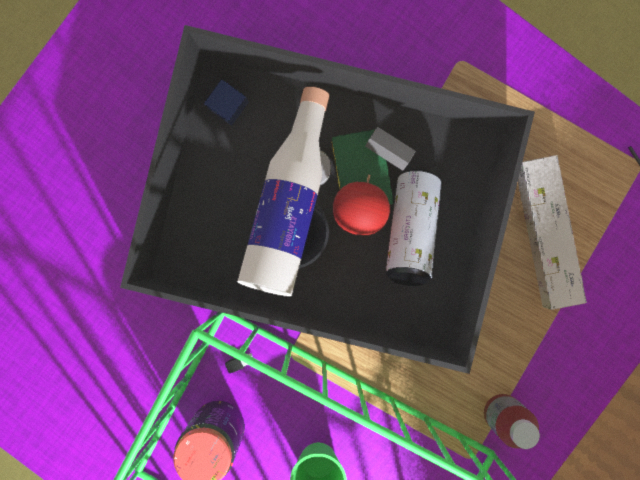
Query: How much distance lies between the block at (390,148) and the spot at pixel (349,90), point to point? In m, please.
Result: 0.101 m
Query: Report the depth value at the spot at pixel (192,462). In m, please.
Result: 0.790 m
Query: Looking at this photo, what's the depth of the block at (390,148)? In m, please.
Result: 0.860 m
